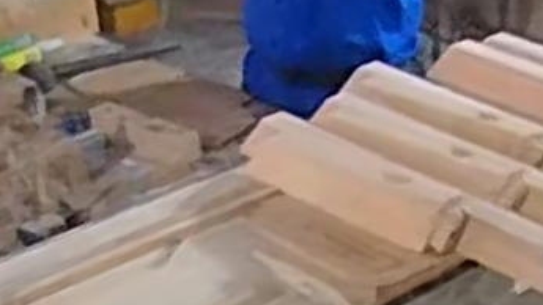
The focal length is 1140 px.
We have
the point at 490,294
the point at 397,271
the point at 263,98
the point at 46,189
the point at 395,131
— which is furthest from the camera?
the point at 263,98

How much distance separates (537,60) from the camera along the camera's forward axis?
1278 mm

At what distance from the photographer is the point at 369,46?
163.9 cm

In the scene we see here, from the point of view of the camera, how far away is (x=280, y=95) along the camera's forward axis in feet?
5.80

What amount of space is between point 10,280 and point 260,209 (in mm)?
252

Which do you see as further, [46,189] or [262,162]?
[46,189]

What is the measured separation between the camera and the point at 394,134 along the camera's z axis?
114.6 centimetres

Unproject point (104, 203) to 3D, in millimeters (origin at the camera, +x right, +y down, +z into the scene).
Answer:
(-223, 69, 1532)

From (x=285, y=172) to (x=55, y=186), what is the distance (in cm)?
46.4

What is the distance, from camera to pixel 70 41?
207.7 cm

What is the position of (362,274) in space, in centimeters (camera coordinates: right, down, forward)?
(8.0, 10.7, 99.1)

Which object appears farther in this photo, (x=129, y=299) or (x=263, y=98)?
(x=263, y=98)

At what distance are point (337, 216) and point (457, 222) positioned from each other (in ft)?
0.47

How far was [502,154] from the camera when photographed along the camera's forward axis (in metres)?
1.12

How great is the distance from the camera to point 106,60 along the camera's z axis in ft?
6.91

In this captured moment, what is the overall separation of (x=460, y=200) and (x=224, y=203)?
10.22 inches

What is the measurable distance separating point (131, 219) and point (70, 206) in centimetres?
35.7

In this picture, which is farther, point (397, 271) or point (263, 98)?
point (263, 98)

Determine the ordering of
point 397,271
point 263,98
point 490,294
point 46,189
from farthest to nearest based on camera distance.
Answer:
point 263,98 > point 46,189 > point 490,294 > point 397,271

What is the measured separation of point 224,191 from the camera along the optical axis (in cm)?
116.5

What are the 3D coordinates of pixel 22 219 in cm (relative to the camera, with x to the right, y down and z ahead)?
(-31.2, 8.4, 143.8)

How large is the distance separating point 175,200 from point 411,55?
2.081ft

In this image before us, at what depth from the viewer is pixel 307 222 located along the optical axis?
1114 mm
